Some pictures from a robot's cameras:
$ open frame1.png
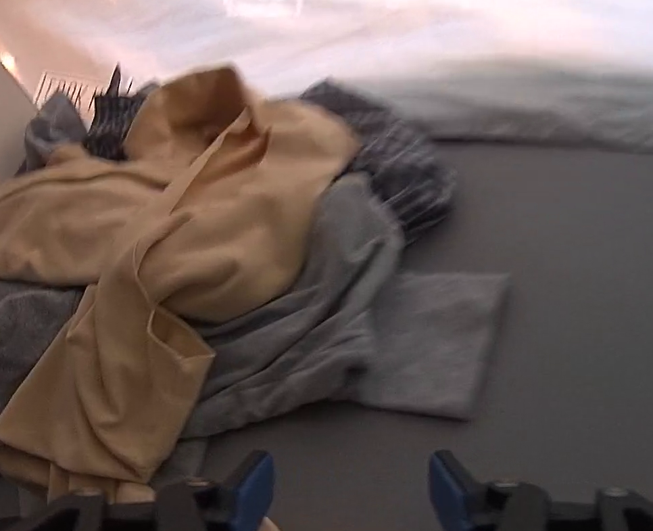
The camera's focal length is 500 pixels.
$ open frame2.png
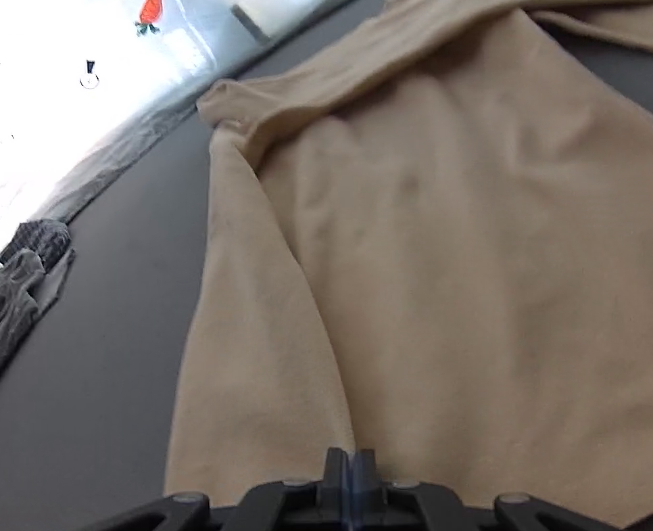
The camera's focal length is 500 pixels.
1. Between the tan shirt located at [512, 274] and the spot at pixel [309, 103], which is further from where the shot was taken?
spot at pixel [309, 103]
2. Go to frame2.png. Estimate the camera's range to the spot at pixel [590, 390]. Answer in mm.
140
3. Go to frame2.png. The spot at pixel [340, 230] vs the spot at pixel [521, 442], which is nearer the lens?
spot at pixel [521, 442]
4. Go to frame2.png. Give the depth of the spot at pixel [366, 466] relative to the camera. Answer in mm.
105
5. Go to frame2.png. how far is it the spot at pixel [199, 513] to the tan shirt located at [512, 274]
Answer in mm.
149
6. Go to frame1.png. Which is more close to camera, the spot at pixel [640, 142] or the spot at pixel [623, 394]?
spot at pixel [623, 394]
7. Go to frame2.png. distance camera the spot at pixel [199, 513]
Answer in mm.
79
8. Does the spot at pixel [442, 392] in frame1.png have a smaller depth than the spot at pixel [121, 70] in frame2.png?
Yes.
